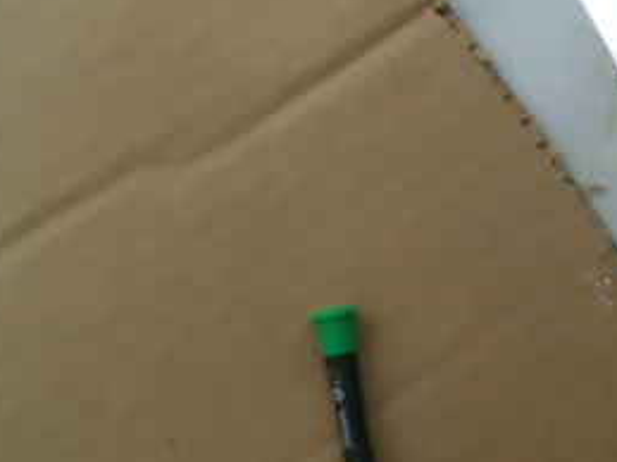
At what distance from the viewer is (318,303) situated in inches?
10.76

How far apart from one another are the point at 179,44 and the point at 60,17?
3.1 centimetres

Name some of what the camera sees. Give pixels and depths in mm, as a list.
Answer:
- green-tipped stick (351, 441): 262 mm

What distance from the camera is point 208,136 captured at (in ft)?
0.917

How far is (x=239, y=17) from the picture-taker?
28.2 cm

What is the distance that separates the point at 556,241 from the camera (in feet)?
0.888

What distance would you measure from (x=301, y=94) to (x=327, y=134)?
12 mm

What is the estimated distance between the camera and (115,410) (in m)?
0.274

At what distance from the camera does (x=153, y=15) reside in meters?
0.283

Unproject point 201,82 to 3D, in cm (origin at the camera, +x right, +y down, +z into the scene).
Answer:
(-2.7, -3.8, 28.1)

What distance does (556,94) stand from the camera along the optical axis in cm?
27.9

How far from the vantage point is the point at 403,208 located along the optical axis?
0.900 feet

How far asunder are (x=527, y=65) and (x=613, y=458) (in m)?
0.104

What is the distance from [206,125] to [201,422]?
7.5 centimetres

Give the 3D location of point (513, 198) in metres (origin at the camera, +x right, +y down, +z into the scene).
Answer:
(0.053, -0.008, 0.273)
